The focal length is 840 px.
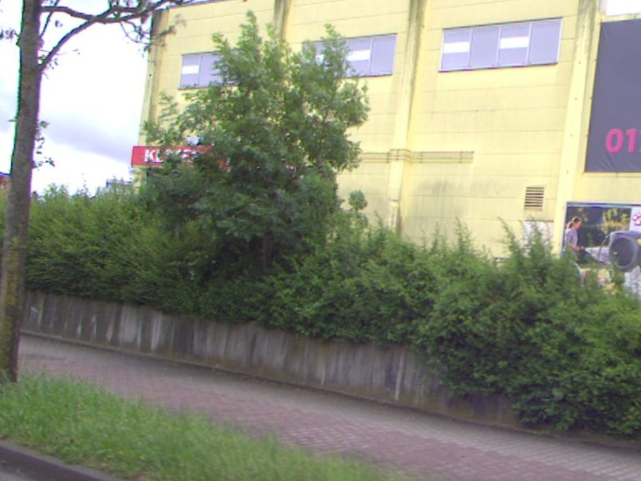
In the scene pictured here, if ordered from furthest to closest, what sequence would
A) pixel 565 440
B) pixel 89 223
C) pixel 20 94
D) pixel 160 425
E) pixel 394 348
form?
pixel 89 223
pixel 394 348
pixel 565 440
pixel 20 94
pixel 160 425

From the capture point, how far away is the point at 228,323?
15820 mm

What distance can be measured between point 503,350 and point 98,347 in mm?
9520

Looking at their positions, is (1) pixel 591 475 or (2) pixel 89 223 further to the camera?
(2) pixel 89 223

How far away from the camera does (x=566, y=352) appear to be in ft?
36.6

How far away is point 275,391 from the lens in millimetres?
13359

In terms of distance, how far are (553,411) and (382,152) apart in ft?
56.9

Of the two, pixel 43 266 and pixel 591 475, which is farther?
pixel 43 266

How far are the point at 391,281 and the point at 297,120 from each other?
3331mm

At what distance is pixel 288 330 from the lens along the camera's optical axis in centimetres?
1480

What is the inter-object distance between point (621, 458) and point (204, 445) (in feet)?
17.0

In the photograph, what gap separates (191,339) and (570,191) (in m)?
11.3

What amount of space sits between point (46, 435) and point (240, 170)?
7451mm

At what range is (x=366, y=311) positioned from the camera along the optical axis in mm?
13712

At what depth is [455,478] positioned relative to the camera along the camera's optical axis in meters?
7.94

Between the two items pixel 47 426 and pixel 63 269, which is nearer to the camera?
pixel 47 426

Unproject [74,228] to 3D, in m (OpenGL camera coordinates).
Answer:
(-5.04, 0.18, -19.30)

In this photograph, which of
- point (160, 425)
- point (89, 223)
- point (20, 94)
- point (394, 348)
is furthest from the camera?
point (89, 223)

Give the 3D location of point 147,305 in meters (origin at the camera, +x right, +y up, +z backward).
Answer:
(-3.30, -1.28, -17.46)

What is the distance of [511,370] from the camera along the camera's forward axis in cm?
1164

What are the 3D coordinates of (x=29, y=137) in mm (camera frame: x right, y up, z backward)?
(-2898, 970, -9567)

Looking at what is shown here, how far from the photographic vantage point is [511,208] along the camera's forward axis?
78.7 ft

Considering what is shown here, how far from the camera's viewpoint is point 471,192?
25001 millimetres
